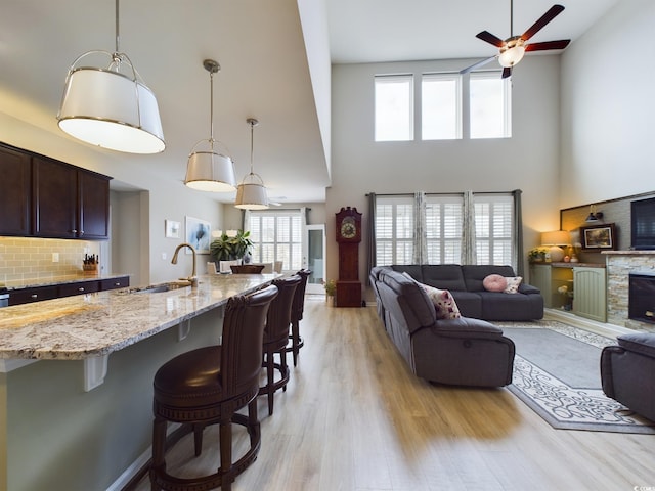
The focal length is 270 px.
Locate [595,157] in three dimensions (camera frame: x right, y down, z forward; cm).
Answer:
(498, -165, 496)

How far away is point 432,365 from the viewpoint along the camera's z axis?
7.98 ft

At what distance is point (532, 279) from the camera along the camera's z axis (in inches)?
228

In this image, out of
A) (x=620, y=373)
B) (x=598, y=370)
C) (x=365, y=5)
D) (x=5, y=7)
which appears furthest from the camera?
(x=365, y=5)

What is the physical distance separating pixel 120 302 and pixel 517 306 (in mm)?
5507

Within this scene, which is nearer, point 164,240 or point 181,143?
point 181,143

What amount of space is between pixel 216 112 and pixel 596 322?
249 inches

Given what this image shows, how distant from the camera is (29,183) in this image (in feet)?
9.36

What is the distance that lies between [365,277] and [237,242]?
3553 mm

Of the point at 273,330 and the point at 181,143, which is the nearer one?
the point at 273,330

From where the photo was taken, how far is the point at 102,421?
127 centimetres

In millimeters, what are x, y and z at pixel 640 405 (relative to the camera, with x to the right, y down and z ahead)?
(2231, 1143, 1899)

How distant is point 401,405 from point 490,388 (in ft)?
3.11

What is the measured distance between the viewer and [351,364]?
9.51 feet

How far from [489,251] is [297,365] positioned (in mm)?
5142

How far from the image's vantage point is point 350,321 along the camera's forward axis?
4.66 metres

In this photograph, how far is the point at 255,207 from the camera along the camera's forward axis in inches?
133

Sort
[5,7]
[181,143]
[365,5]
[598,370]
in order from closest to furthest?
[5,7], [598,370], [181,143], [365,5]

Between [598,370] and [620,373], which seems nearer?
[620,373]

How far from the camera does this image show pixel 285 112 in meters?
2.82

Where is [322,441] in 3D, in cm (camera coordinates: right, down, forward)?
(-3, 128, 174)

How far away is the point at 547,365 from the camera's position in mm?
2887

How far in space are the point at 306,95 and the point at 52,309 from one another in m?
2.43
